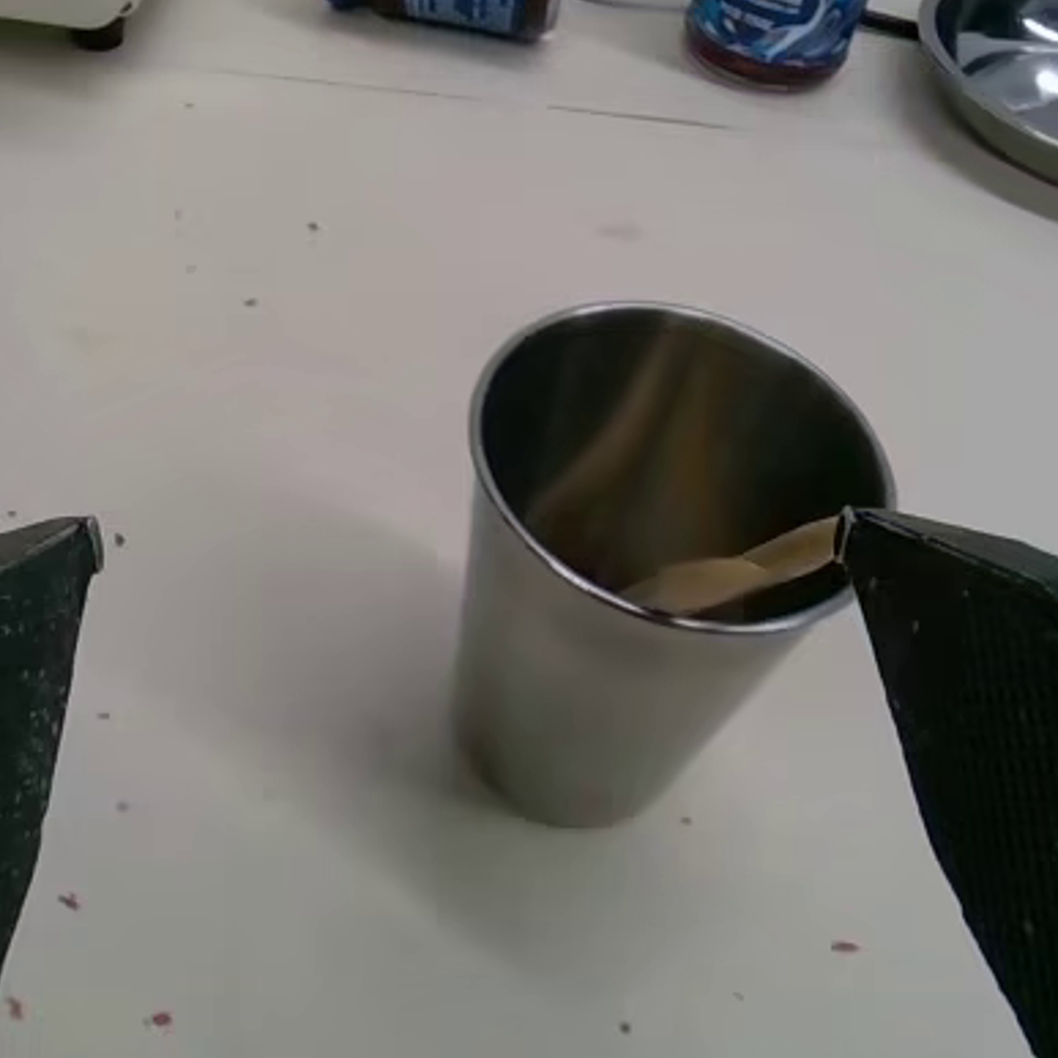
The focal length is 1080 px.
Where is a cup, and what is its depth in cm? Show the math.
Position in the image: (646, 438)
Edge pixels: (458, 700), (792, 350)
Size in the image = √((792 − 458)² + (700 − 350)²) = 484 px
Physical size ≈ 8.7 cm
Distance from the camera = focal length × physical size / size in the image = 1080 × 8.7 / 484 = 19.4 cm
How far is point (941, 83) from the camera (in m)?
0.386
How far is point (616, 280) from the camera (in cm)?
31.6
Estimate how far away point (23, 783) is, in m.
0.082
